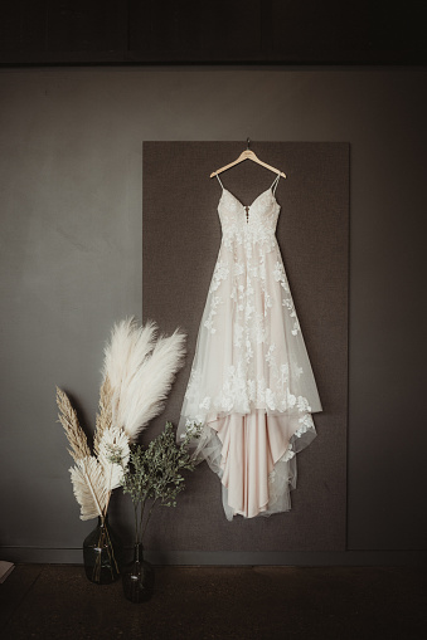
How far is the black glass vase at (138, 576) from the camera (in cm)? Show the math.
Endpoints: (138, 542), (138, 603)
Physical span ~ 28.5 cm
Span in pixels = 603 - 542 = 61 px
Focal length ~ 440 px
Distance = focal length * physical span / span in pixels = 440 * 28.5 / 61 = 205.6 cm
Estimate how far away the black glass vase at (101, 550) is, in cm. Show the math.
Endpoints: (99, 517), (104, 584)
Physical span ~ 33.4 cm
Span in pixels = sqrt((104 - 99)**2 + (584 - 517)**2) = 67 px
Distance = focal length * physical span / span in pixels = 440 * 33.4 / 67 = 219.3 cm
